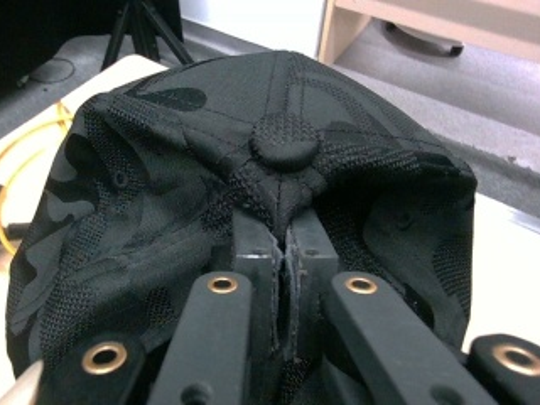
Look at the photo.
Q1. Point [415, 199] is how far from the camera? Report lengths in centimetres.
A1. 12.1 centimetres.

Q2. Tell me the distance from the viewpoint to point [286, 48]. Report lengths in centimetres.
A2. 160.5 centimetres.

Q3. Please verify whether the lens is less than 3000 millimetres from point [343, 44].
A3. Yes.

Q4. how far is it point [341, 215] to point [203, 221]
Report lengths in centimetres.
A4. 4.2 centimetres.

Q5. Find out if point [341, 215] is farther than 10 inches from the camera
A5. No.

